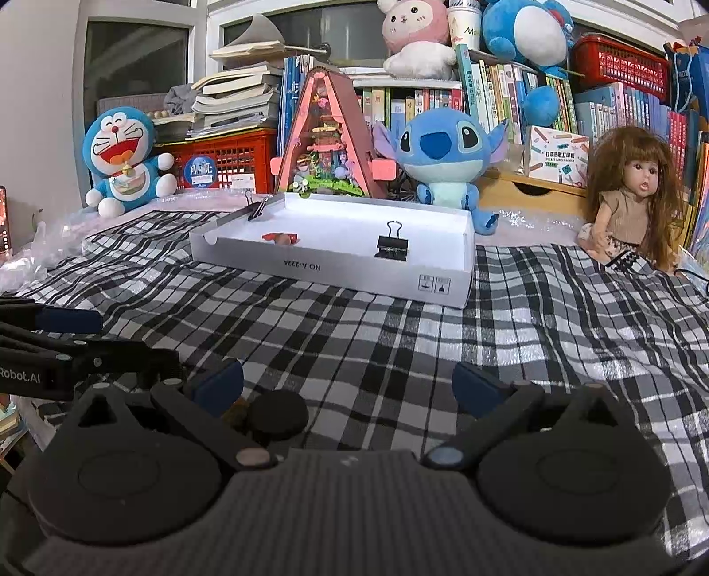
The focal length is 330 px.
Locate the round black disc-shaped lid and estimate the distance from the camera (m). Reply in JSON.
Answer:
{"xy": [278, 414], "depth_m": 0.163}

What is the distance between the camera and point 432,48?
0.522m

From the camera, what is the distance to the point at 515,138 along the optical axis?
52.7cm

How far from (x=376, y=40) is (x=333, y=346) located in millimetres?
856

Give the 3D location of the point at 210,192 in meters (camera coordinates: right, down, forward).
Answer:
(-0.296, -0.190, 0.634)

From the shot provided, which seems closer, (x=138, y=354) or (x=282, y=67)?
(x=138, y=354)

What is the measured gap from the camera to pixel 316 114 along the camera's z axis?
479 millimetres

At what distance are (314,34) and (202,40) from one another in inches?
13.77

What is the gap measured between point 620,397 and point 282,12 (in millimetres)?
1046

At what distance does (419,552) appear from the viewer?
3.4 centimetres

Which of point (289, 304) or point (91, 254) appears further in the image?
point (91, 254)

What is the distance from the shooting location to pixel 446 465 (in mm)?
54

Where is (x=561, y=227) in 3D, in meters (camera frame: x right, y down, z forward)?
(0.362, -0.095, 0.480)

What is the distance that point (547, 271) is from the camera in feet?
0.992

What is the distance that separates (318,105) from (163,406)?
50.7 cm

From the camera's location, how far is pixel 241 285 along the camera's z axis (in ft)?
0.985

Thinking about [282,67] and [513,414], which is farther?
[282,67]

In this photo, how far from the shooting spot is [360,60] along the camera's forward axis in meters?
0.757
